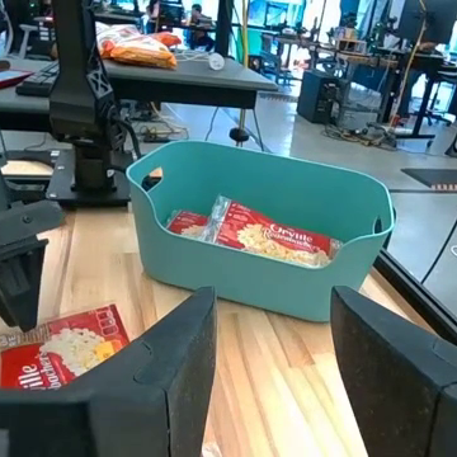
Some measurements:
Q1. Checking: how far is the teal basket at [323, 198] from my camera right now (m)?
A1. 0.534 m

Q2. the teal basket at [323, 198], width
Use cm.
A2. 24.0 cm

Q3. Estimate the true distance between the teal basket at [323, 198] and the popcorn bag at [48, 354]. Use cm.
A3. 36.0 cm

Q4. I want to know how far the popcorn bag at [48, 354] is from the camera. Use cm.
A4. 34.8 cm

